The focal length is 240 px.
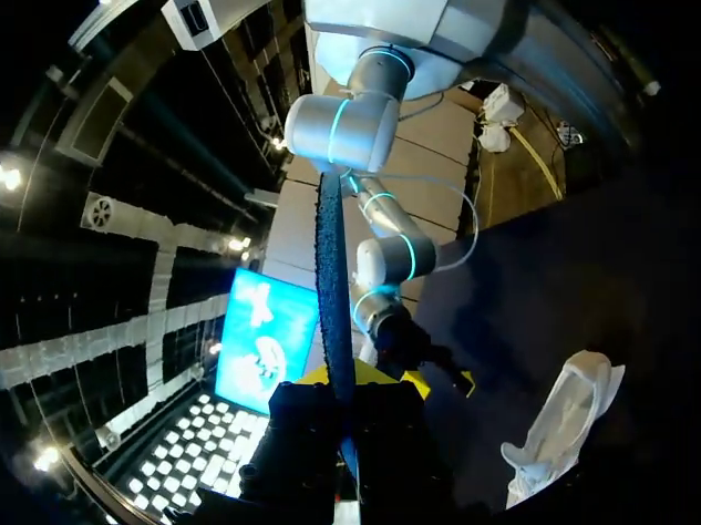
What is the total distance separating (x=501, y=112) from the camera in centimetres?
148.2

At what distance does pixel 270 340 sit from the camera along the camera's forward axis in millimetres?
1488

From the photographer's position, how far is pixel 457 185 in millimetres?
2290

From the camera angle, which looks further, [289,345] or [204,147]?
[204,147]

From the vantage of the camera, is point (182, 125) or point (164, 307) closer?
point (182, 125)

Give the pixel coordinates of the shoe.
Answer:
(562,423)

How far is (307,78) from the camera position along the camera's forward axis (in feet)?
18.485

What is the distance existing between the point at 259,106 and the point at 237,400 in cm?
660.6

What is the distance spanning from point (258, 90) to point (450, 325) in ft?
22.105

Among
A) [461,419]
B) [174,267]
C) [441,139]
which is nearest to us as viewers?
[461,419]

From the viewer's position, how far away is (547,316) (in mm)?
317

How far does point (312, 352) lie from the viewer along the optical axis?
2.320m

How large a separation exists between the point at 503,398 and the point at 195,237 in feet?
20.216

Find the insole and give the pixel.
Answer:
(332, 276)

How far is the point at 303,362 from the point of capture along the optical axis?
1.498 m

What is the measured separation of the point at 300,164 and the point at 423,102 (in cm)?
162.0

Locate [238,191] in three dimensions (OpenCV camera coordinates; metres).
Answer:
(-3.177, -2.054, 5.924)

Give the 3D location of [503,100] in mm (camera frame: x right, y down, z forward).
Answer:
(1362, -1463, 1374)

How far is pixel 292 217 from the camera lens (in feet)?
7.091
